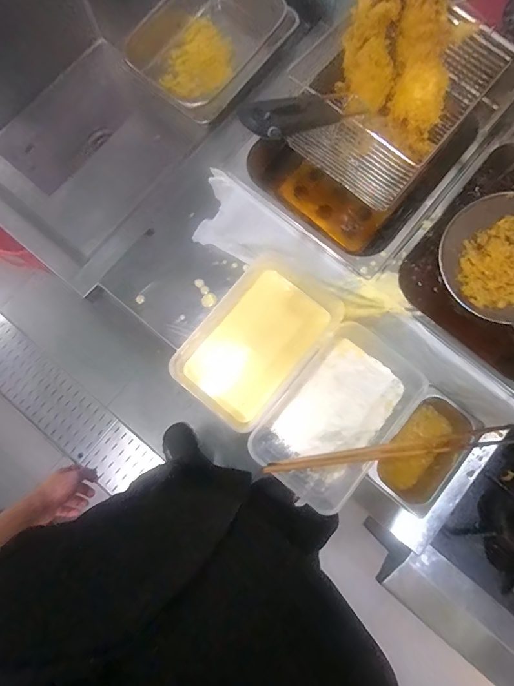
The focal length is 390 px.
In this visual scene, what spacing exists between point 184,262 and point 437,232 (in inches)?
16.51

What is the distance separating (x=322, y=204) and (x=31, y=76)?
0.99 metres

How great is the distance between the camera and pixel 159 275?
693 millimetres

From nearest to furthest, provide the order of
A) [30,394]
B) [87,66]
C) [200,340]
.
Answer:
[200,340] < [87,66] < [30,394]

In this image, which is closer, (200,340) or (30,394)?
(200,340)

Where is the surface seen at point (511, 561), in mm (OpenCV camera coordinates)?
(409, 351, 623)

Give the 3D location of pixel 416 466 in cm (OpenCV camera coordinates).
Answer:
(25.0, 19.4, 60.6)

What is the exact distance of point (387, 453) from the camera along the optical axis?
550 mm

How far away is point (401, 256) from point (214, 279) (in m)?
0.32

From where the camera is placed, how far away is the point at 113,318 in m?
1.56

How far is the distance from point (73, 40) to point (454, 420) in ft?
4.48

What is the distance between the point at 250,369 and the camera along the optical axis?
2.069 feet

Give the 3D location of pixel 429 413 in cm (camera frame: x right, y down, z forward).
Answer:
(27.5, 11.3, 61.7)

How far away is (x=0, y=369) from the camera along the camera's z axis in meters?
1.57

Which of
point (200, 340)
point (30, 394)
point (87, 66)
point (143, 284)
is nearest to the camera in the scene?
point (200, 340)

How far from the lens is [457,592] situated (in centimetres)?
63.5

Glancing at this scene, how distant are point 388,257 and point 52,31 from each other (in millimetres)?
1171

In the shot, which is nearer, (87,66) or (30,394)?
(87,66)

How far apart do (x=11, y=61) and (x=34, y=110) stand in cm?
11.6

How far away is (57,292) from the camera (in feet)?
5.09

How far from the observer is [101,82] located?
45.38 inches

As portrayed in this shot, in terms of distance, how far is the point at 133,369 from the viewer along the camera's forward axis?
4.997 feet
